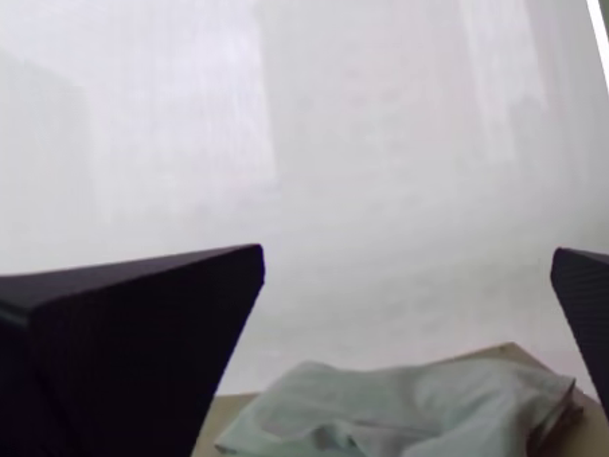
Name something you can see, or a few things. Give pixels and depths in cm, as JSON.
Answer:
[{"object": "shirt", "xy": [412, 434], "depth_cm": 34.5}]

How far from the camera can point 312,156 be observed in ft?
1.97

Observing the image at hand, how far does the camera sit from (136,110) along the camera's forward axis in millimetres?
604

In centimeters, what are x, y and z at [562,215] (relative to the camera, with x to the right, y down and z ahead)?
(37.2, -0.8, 60.0)

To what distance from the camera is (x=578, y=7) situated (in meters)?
0.58

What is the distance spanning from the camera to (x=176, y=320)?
81mm

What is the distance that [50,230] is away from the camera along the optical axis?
2.037ft

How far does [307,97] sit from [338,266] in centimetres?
22.7

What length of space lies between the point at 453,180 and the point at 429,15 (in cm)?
23.9

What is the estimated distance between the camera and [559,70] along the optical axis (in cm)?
58.6

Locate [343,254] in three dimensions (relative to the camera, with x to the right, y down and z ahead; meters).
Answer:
(0.050, 0.034, 0.608)

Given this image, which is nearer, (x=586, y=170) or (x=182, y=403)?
(x=182, y=403)

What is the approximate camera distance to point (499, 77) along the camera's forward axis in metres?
0.59

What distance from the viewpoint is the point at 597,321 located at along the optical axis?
79mm

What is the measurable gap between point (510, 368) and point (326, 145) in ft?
1.19

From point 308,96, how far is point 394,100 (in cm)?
11.6

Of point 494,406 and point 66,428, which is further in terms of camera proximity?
point 494,406

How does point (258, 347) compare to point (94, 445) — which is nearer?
point (94, 445)
